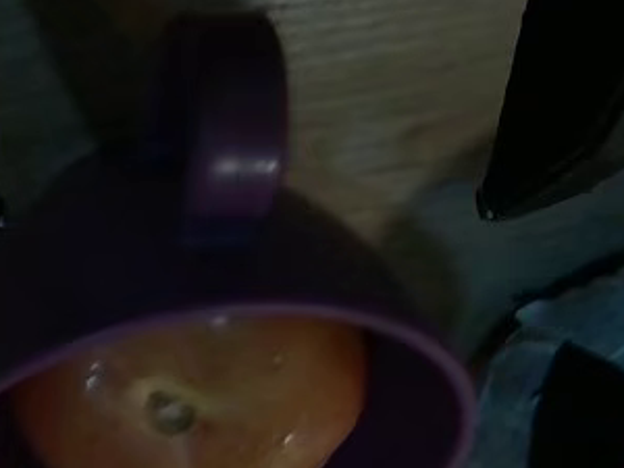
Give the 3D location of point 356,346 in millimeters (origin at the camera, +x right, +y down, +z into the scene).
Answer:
(7, 19, 147)

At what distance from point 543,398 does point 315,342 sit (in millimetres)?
84

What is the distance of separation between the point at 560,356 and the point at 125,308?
0.131m

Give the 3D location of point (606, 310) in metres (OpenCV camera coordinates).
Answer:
(0.066, 0.018, 0.204)

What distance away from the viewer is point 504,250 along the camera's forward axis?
8.18 inches

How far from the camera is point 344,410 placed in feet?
0.480

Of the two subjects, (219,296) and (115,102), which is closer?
(219,296)

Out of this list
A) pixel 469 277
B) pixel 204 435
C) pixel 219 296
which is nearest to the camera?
pixel 219 296

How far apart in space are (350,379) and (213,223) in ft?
0.172

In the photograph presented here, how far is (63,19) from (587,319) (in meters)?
0.135

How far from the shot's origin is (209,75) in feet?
0.339

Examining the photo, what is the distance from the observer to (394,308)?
0.361 feet

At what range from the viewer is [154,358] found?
129 millimetres

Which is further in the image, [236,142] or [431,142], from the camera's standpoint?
[431,142]

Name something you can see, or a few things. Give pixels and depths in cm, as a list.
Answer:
- round fruit [192, 419]: 13.7 cm

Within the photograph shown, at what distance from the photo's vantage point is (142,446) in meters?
0.138

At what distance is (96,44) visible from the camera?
142mm

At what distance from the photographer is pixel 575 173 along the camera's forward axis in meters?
0.094
